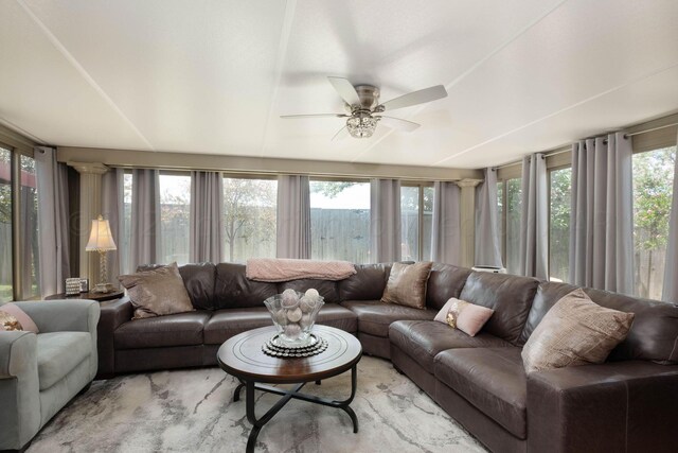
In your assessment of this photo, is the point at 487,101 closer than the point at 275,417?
No

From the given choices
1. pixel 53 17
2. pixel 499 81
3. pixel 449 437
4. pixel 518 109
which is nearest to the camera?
pixel 53 17

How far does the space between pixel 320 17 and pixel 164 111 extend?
191 centimetres

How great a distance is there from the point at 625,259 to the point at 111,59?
14.7 feet

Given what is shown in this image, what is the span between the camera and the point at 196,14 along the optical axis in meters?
1.59

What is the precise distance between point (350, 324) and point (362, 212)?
8.28 feet

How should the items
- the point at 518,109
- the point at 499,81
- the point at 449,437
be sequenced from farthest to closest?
the point at 518,109, the point at 499,81, the point at 449,437

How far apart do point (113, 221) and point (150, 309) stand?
214 cm

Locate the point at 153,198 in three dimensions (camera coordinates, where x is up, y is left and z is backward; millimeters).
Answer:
(381, 2571, -4543)

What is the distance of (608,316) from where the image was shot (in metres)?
1.61

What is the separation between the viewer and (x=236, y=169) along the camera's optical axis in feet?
15.1

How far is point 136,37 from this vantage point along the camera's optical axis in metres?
1.77

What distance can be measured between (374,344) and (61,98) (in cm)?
330

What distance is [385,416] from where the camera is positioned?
2131mm

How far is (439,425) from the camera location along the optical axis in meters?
2.03

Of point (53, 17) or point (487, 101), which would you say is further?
point (487, 101)

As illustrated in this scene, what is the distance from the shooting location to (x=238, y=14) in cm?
159

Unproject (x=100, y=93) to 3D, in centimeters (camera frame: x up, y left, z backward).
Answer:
(100, 181, -248)

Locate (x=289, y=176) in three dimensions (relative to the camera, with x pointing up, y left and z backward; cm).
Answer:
(75, 74, -496)

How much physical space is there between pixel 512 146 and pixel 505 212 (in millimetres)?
1510

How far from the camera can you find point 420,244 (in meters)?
5.59

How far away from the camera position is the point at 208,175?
4680 mm

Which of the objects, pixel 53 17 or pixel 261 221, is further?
pixel 261 221
